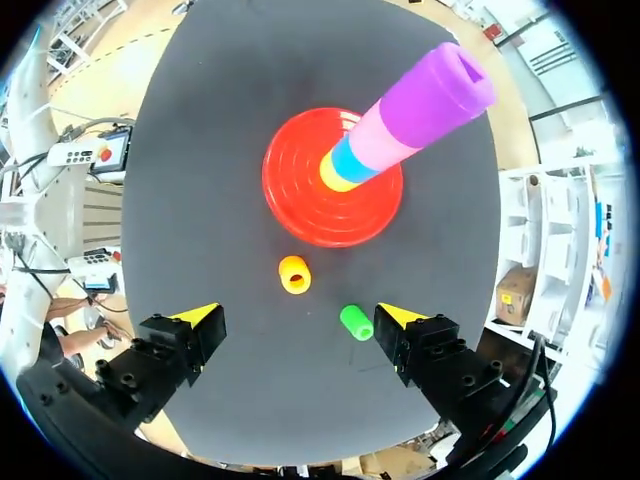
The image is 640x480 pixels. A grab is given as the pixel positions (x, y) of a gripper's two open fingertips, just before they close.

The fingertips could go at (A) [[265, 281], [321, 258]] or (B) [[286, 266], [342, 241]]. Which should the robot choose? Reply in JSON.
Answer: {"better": "A", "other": "finger_hits_object"}

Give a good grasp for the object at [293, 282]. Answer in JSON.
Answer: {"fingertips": [[272, 278], [315, 264]]}

